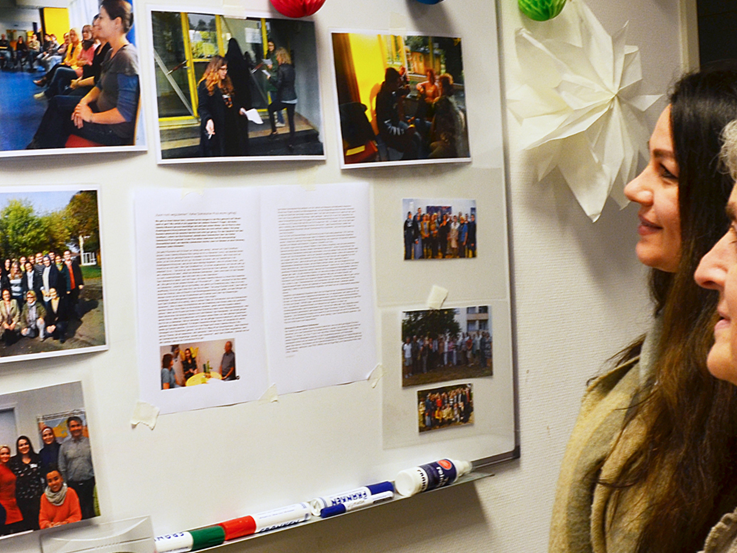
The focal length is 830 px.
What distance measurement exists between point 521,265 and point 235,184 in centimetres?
53

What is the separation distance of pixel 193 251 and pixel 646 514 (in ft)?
2.02

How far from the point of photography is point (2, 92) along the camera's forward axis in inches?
36.9

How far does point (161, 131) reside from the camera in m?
1.03

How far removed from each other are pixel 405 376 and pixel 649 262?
41cm

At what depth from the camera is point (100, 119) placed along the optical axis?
989 millimetres

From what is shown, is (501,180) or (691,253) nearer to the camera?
(691,253)

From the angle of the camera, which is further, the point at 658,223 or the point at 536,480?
the point at 536,480

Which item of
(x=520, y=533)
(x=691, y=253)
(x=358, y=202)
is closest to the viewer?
(x=691, y=253)

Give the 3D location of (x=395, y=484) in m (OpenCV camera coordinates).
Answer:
(0.04, 0.31, 1.21)

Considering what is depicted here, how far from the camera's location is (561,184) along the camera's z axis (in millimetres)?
1435

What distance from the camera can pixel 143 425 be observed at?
1.02 meters

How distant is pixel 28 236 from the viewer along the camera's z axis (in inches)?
37.5

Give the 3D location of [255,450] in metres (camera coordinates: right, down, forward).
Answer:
(-0.15, 0.23, 1.11)

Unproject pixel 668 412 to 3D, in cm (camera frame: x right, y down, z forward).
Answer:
(32, 15, 87)

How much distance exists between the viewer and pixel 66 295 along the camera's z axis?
98 cm

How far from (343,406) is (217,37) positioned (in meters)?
0.53

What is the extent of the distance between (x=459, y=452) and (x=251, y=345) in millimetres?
406

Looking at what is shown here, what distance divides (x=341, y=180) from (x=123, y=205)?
31 cm

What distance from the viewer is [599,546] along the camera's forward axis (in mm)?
906

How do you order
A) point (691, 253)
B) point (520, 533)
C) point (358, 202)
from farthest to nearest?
point (520, 533)
point (358, 202)
point (691, 253)

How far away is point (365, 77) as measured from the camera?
47.2 inches
